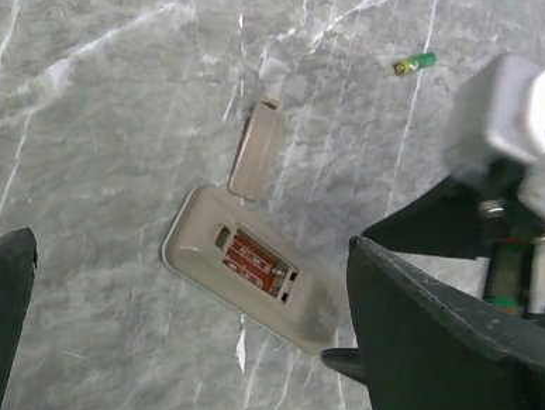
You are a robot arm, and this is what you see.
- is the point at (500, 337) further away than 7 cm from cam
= yes
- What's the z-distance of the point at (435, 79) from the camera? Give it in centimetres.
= 46.2
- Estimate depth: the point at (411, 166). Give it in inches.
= 17.3
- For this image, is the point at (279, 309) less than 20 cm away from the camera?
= no
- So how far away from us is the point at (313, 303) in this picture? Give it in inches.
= 13.1
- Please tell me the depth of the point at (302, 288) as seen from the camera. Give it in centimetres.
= 32.9
